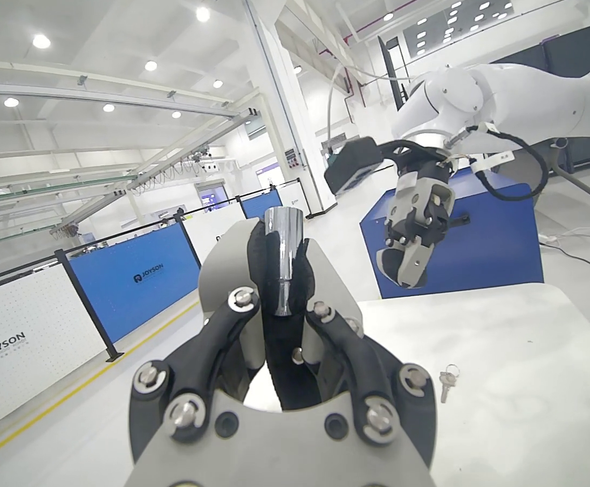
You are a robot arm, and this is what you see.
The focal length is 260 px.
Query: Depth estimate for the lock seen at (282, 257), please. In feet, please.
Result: ~0.4 feet.
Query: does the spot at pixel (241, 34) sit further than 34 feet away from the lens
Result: Nope.
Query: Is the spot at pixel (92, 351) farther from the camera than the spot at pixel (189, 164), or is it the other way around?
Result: The spot at pixel (189, 164).
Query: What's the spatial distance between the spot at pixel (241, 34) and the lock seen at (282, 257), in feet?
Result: ~20.8 feet.
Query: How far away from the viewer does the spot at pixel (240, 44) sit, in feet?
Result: ~16.2 feet.
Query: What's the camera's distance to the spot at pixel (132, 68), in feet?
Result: ~14.6 feet.
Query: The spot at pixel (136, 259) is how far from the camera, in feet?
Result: ~9.4 feet.
